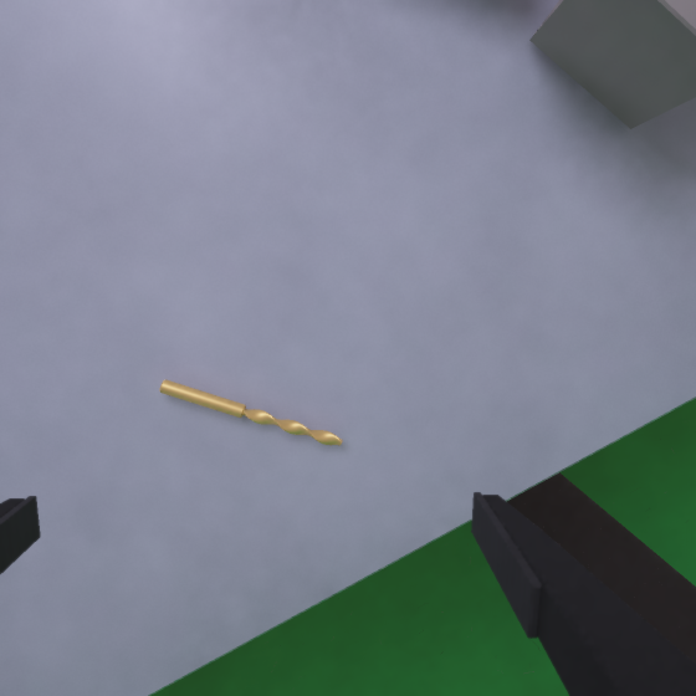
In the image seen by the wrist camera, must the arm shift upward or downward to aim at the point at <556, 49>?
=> up
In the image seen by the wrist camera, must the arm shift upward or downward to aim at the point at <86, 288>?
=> up
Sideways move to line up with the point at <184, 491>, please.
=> 5.0 cm left
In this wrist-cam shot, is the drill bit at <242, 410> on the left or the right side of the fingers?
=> left
